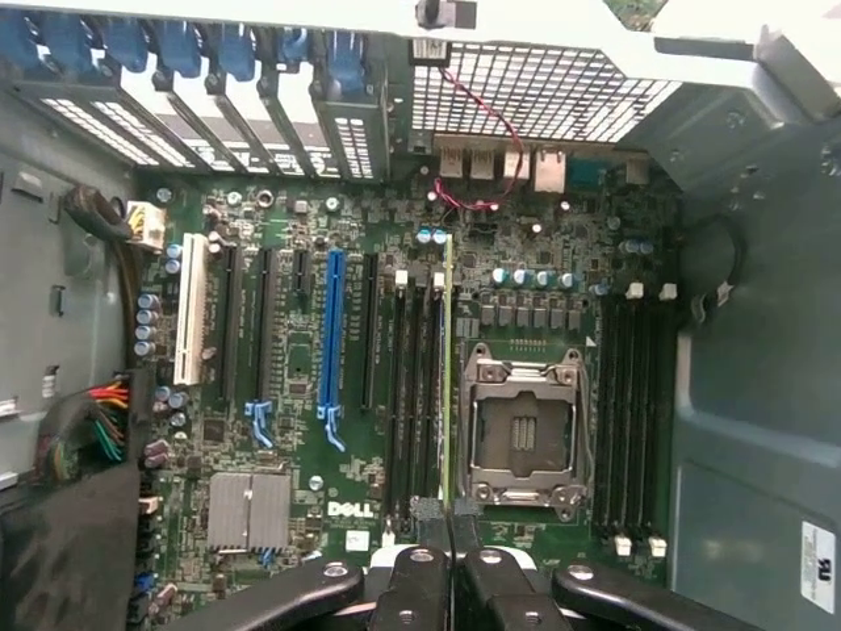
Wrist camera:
Question: So how far away from us is the CPU socket at (523, 450) in this picture? No need to be exact. Reply in plain English.
Answer: Somewhere near 31 cm.

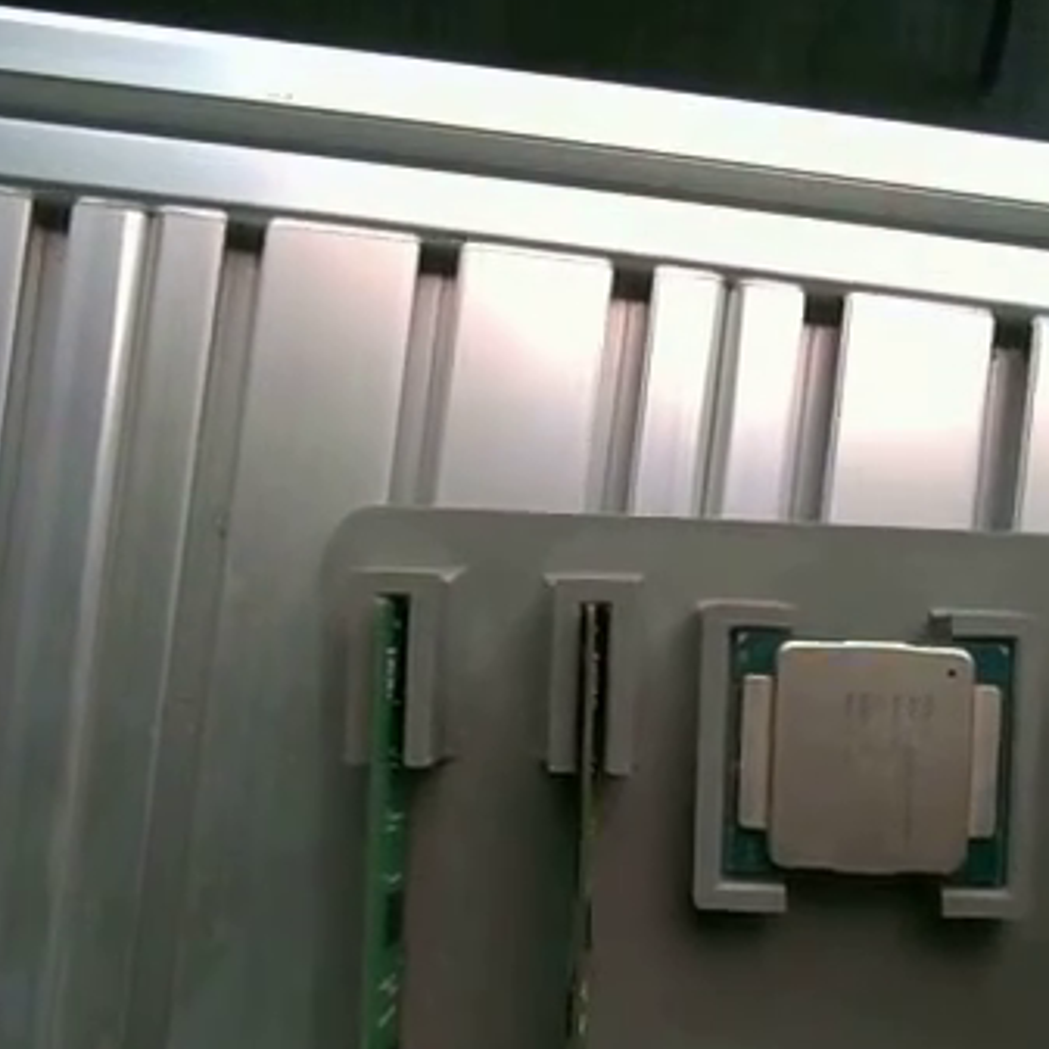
Question: So how far away from us is the thin green ram stick at (381, 969) in this picture? No need to be exact. Reply in plain English.
Answer: Somewhere near 22 cm.

